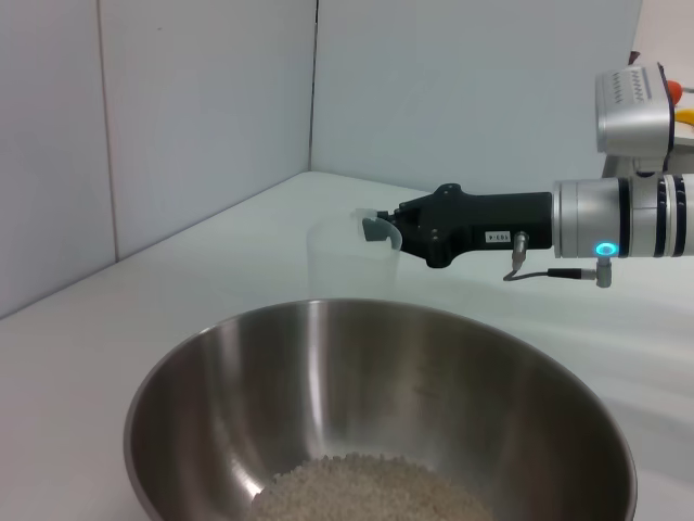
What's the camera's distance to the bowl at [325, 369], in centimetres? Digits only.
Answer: 40.7
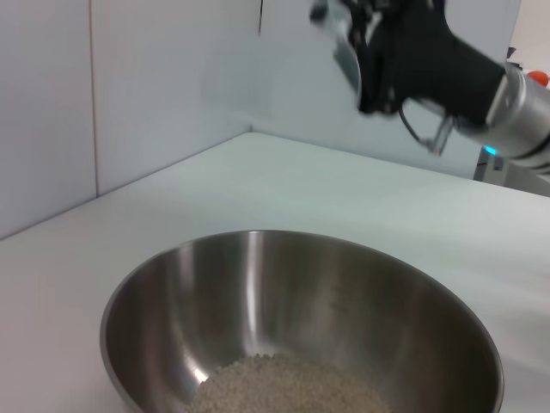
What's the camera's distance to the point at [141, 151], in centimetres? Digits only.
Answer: 70.0
